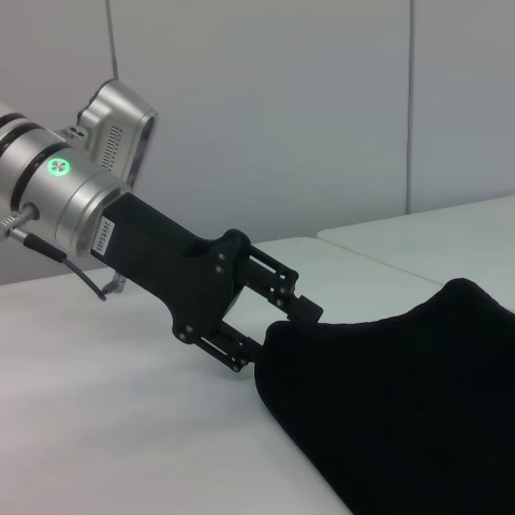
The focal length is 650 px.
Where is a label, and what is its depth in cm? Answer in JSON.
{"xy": [103, 235], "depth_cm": 40.3}
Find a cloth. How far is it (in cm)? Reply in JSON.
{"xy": [446, 407], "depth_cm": 40.3}
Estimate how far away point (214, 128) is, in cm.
79.8
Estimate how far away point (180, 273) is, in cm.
40.4
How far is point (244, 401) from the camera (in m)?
0.418
